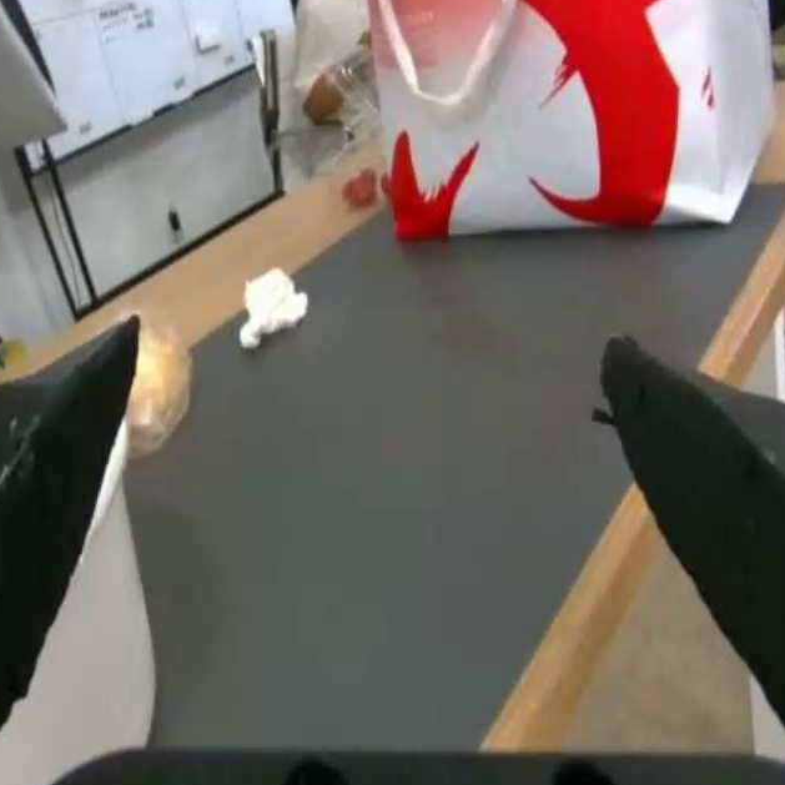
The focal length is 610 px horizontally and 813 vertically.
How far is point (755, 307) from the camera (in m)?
0.350
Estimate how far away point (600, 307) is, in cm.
39.8
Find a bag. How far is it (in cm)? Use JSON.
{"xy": [573, 56], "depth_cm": 42.1}
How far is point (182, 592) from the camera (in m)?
0.312
